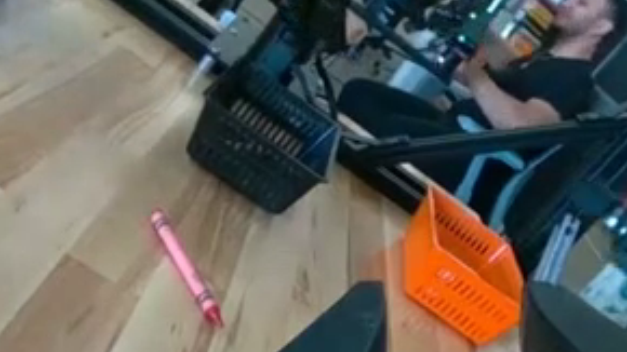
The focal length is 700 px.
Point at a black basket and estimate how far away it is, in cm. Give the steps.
Position in the image: (251, 156)
Edges: (206, 101), (320, 180)
Size in the image = √((320 − 206)² + (180 − 101)²) = 139 px
Physical size ≈ 10.2 cm
Distance = focal length × physical size / size in the image = 700 × 10.2 / 139 = 51.4 cm
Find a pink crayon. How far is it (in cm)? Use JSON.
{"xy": [169, 242], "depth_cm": 43.0}
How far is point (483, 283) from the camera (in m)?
0.602
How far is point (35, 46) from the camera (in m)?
0.512
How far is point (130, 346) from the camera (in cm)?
34.2
